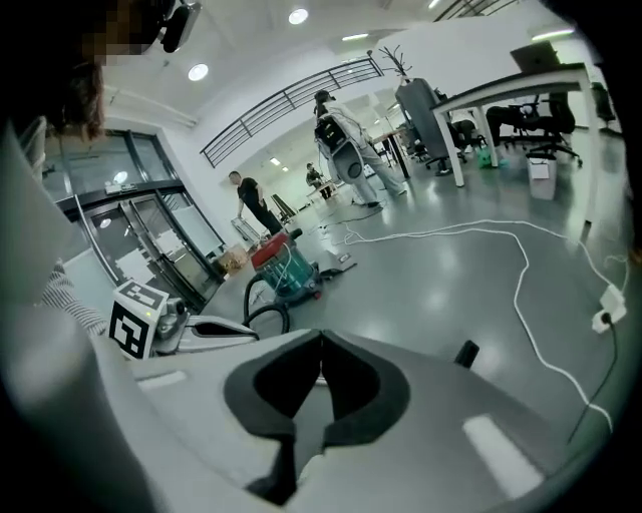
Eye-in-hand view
Of the surface at [301, 198] and the surface at [308, 237], which sits deeper in the scene?
the surface at [301, 198]
How far does the camera sit from the surface at [361, 251]? [meters]
1.10 meters
Now find how far the surface at [209, 232] is from the surface at [205, 272]. [meters]
1.19 meters
Let me check the distance from the surface at [308, 237] to the surface at [301, 198]. [meters]
5.02 meters
